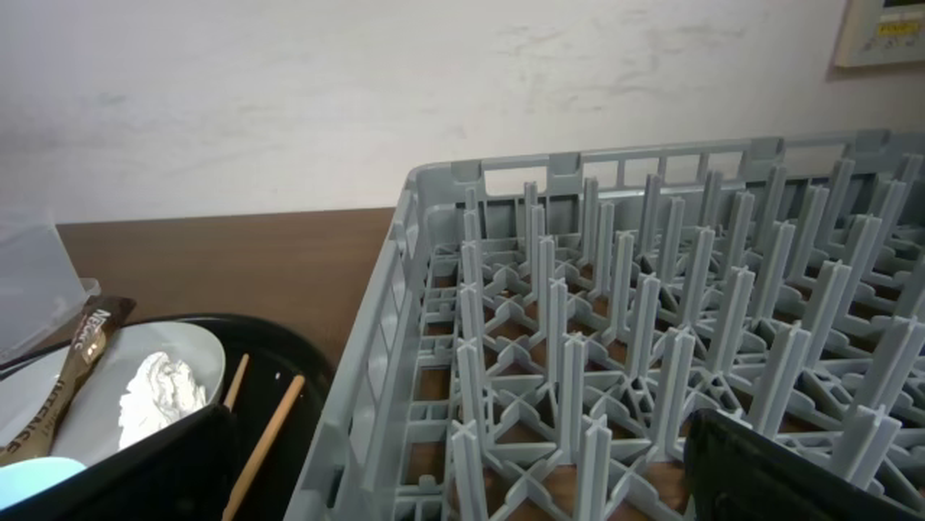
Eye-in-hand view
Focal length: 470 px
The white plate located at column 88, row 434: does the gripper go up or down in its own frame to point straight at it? The gripper should go down.
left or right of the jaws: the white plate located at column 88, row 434 That's left.
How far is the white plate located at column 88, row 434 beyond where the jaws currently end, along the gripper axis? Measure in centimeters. It's 17.4 cm.
